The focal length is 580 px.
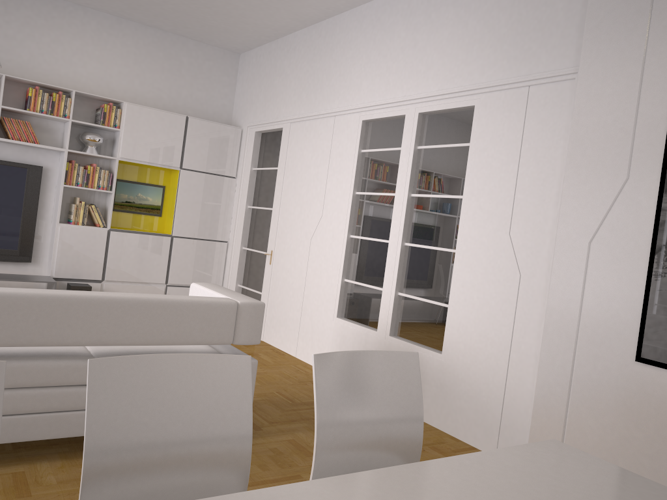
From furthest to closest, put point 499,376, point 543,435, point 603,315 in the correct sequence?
point 499,376 → point 543,435 → point 603,315

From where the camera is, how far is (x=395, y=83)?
16.4 feet

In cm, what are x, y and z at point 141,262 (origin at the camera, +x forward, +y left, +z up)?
(684, 228, -29)

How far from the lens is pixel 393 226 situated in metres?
4.83

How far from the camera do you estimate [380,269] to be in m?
4.98

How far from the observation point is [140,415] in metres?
1.57

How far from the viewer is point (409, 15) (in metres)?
4.92

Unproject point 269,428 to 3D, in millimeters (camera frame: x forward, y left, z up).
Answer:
(3774, 419, -1243)

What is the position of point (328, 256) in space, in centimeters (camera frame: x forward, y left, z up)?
(556, 5, -18)

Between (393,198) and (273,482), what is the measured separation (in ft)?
8.69

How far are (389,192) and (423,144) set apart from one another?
521 mm

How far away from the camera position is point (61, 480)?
2.73 metres

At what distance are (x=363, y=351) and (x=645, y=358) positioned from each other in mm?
1678

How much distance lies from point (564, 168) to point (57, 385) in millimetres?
3092

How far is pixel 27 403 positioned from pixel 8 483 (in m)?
0.36

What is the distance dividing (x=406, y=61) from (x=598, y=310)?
272cm

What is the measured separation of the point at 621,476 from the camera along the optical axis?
1.72m

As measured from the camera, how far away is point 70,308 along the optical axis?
287 cm

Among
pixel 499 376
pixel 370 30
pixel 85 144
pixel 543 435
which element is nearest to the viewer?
pixel 543 435

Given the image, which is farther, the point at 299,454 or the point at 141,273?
the point at 141,273

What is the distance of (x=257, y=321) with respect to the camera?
3471mm

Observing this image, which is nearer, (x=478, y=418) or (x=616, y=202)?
(x=616, y=202)

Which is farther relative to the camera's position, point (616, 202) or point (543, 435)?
point (543, 435)
